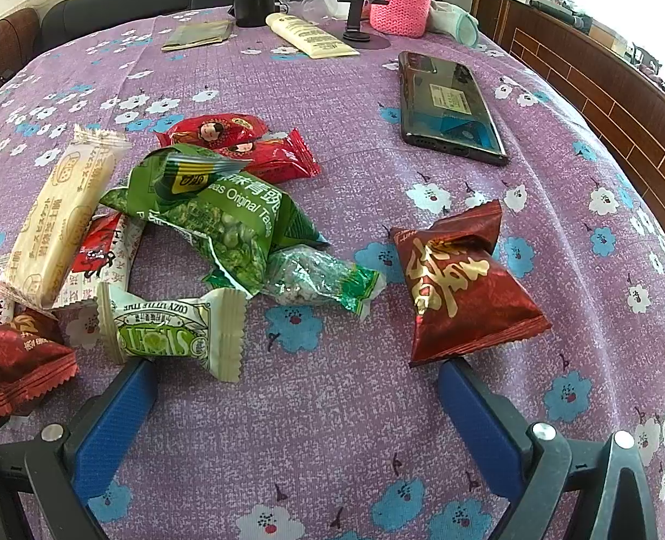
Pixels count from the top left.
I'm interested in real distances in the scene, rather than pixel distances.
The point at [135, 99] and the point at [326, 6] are 30.5 cm apart.
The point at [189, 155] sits 11.4 cm from the camera.
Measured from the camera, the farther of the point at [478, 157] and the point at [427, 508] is the point at [478, 157].
